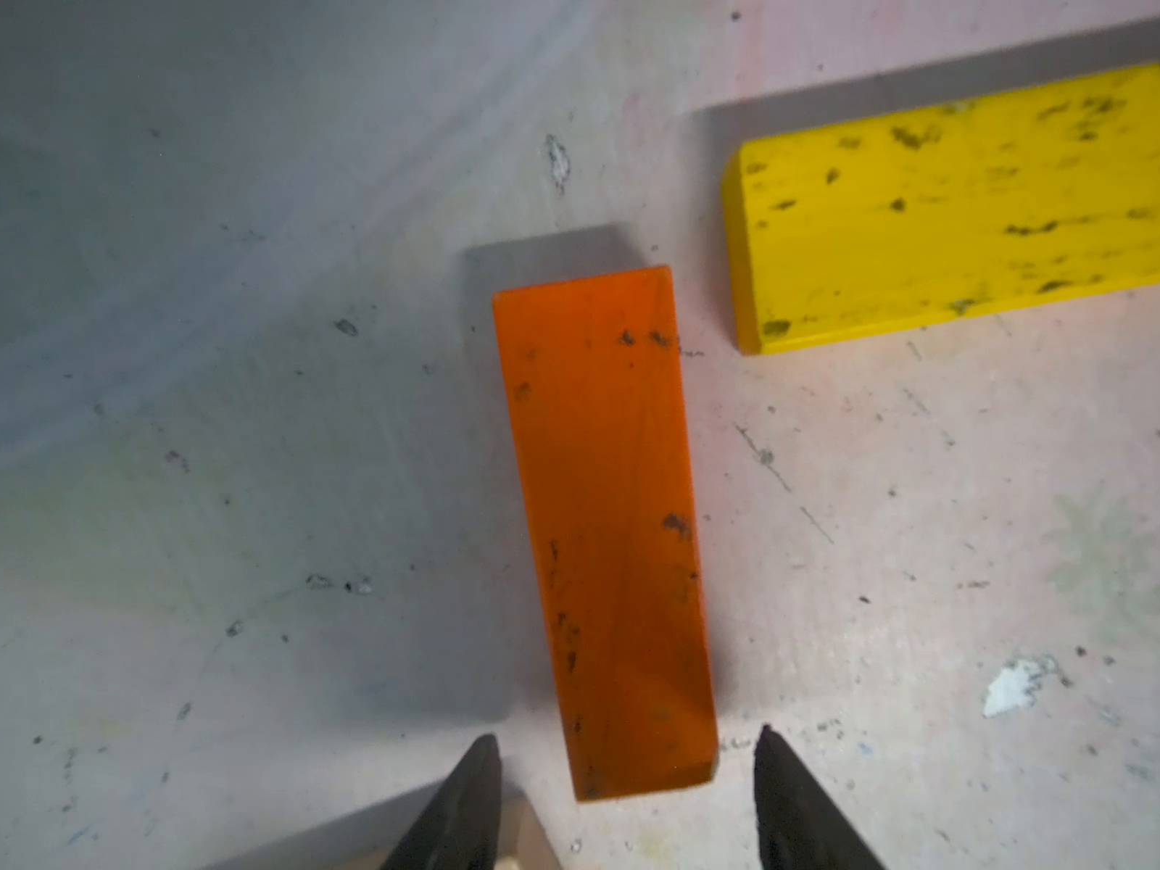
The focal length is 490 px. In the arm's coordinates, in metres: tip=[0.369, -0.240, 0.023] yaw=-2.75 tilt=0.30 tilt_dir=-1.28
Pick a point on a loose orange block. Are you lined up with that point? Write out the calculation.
Loose orange block: at (608, 528)
Where the gripper would land: (627, 740)
Offset right in the image: about -0.004 m
Offset up in the image: about 0.044 m
Image right, in the arm's axes = (cos(yaw), sin(yaw)) = (cos(-2.75), sin(-2.75)) = (-0.924, -0.382)
Image up, in the arm's axes = (-sin(yaw), cos(yaw)) = (0.382, -0.924)
Move = offset right * image right + offset up * image up = -0.004 * (-0.924, -0.382) + 0.044 * (0.382, -0.924) = (0.021, -0.039) m
Target = tip + move = (0.369, -0.240) + (0.021, -0.039) = (0.390, -0.279) m
Length of the move = sqrt(0.021^2 + (-0.039)^2) = 0.044 m
Lined up (within 0.02 m)? 0.044 >= 0.02, so no
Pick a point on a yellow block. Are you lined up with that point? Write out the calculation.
Yellow block: at (1029, 204)
Where the gripper would land: (627, 740)
Offset right in the image: about 0.061 m
Offset up in the image: about 0.091 m
Image right, in the arm's axes = (cos(yaw), sin(yaw)) = (cos(-2.75), sin(-2.75)) = (-0.924, -0.382)
Image up, in the arm's axes = (-sin(yaw), cos(yaw)) = (0.382, -0.924)
Move = offset right * image right + offset up * image up = 0.061 * (-0.924, -0.382) + 0.091 * (0.382, -0.924) = (-0.022, -0.107) m
Target = tip + move = (0.369, -0.240) + (-0.022, -0.107) = (0.347, -0.347) m
Length of the move = sqrt((-0.022)^2 + (-0.107)^2) = 0.109 m
Lined up (within 0.02 m)? 0.109 >= 0.02, so no
